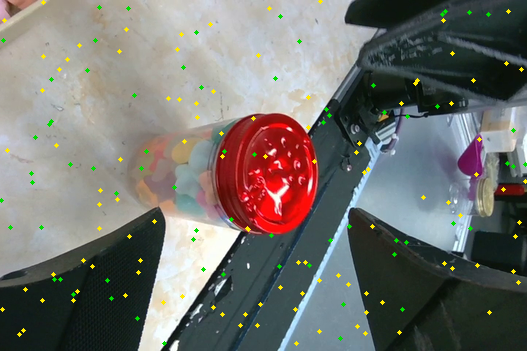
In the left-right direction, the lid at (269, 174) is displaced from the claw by 6 mm right.
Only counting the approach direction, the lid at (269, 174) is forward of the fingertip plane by 20 mm.
